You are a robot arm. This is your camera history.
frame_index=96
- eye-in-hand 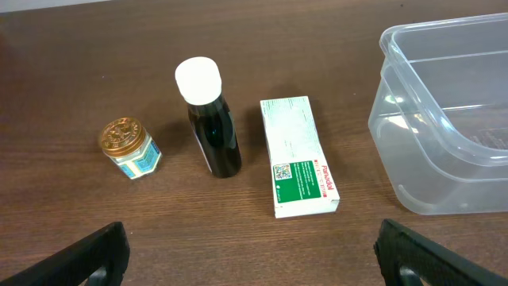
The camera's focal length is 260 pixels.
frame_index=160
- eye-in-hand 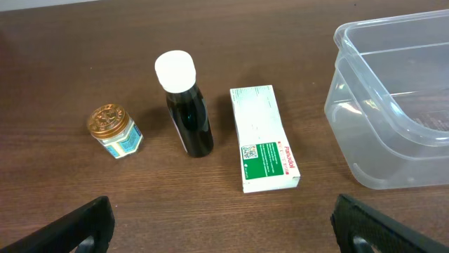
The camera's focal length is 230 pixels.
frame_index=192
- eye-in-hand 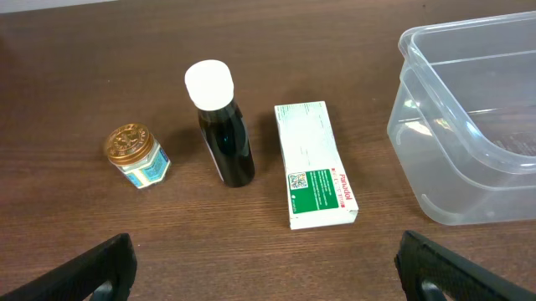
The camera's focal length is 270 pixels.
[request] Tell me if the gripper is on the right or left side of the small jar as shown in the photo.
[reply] right
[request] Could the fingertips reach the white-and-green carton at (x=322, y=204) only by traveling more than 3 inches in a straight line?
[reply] Yes
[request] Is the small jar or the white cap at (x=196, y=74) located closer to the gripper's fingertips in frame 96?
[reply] white cap
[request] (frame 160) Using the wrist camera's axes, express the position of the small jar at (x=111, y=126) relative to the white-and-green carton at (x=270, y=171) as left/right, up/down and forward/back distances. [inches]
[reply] left 6.0, up 1.6, forward 0.9
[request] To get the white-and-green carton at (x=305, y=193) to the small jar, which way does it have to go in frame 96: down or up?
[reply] up
